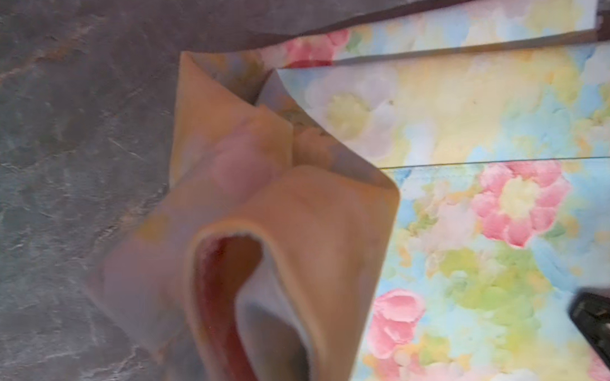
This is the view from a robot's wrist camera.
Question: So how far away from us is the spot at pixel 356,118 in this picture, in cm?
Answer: 19.6 cm

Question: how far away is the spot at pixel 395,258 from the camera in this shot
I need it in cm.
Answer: 20.0 cm

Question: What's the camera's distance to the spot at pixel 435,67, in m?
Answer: 0.189 m

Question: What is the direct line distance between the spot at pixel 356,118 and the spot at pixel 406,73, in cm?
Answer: 3.2 cm

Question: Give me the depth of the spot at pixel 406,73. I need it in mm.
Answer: 190 mm

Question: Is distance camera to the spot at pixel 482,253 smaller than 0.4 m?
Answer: Yes

